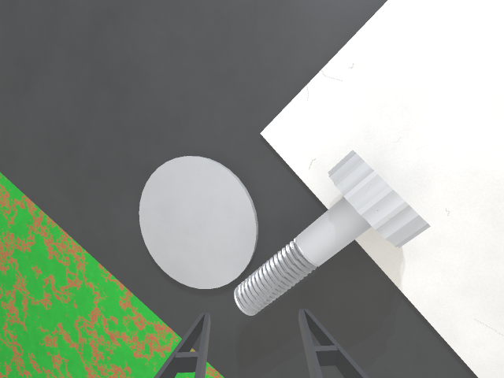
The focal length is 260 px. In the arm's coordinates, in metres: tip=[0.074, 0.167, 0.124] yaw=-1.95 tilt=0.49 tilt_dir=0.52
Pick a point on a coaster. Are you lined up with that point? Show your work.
Coaster: pixel (198, 222)
Spot straight below the gripper: (283, 268)
Gap right in the picture ≈ -0.070 m
Gap up in the picture ≈ 0.013 m
Picture right, in the arm's axes = (cos(yaw), sin(yaw)) = (cos(-1.95), sin(-1.95)) = (-0.370, -0.929)
Picture up, in the arm's axes = (-sin(yaw), cos(yaw)) = (0.929, -0.370)
Move = gap right × picture right + gap up × picture up = -0.070 × (-0.370, -0.929) + 0.013 × (0.929, -0.370) = (0.038, 0.060) m
Target = tip + move = (0.074, 0.167) + (0.038, 0.060) = (0.112, 0.227) m
Distance to move = √(0.038² + 0.060²) = 0.071 m
Lined up (within 0.02 m)? 0.071 ≥ 0.02, so no
